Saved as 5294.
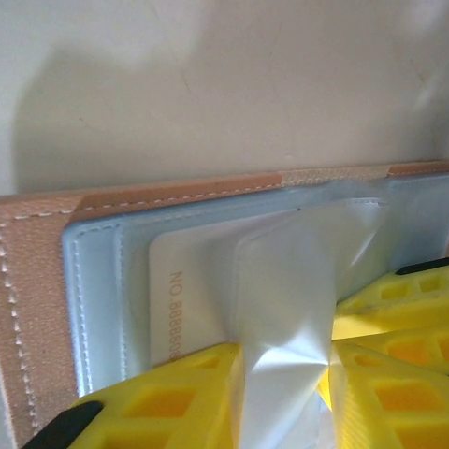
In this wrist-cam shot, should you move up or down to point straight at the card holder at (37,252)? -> Up
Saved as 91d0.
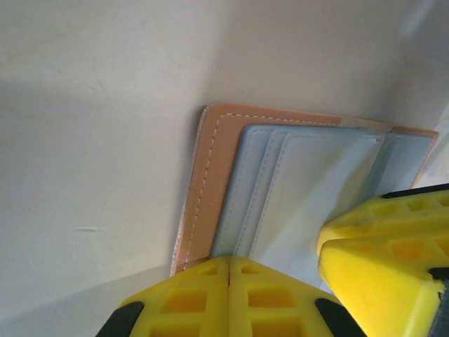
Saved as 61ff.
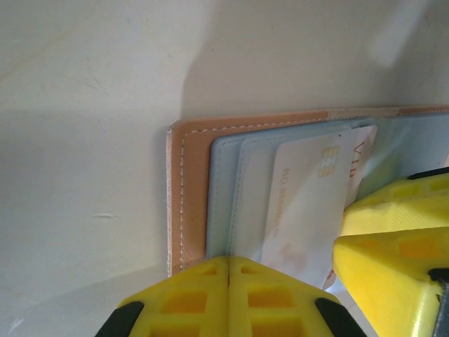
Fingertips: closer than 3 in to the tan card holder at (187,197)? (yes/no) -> Yes
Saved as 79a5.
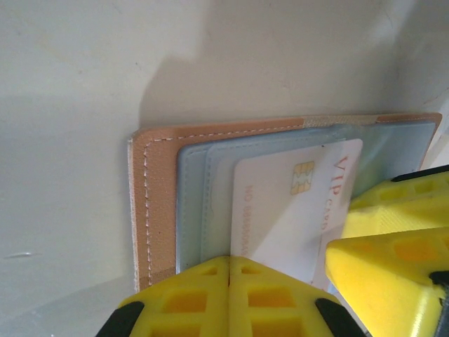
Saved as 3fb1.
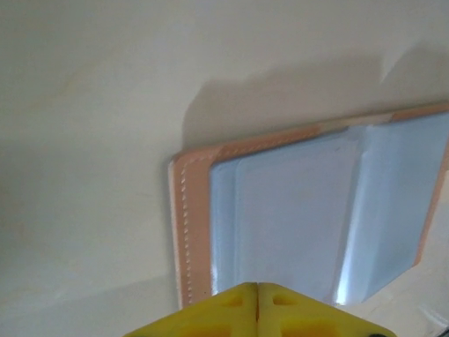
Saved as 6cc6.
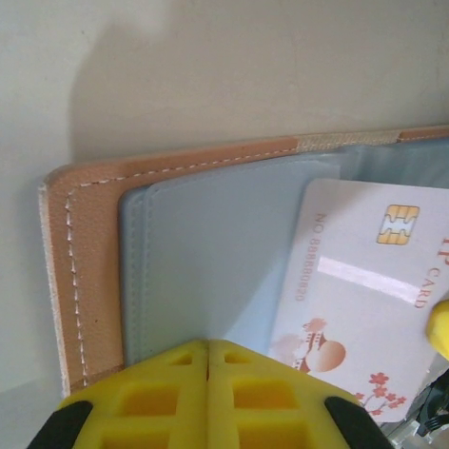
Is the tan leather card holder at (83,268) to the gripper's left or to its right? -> Left
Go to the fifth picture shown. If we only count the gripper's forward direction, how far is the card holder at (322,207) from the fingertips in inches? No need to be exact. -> 2 in
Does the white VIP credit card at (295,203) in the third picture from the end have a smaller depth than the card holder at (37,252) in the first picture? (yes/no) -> No
